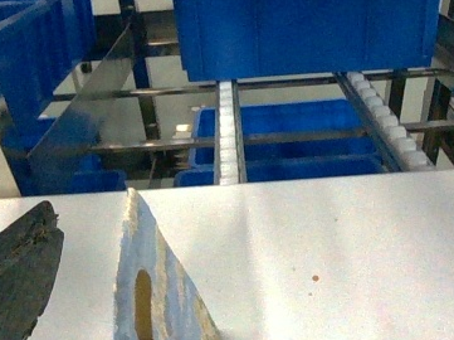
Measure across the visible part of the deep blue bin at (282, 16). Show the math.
Physical span ≈ 44.1 cm
Endpoints: (176, 24), (437, 6)
Span in the image = √((437 − 176)² + (24 − 6)²) = 262 px
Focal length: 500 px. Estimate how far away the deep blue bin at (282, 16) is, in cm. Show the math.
Depth = focal length × physical span / span in the image = 500 × 44.1 / 262 = 84.2 cm
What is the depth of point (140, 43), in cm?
115.3
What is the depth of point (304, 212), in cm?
45.0
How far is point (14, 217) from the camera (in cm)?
47.3
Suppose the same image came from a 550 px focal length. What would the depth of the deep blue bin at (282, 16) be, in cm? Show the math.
Depth = focal length × physical span / span in the image = 550 × 44.1 / 262 = 92.6 cm
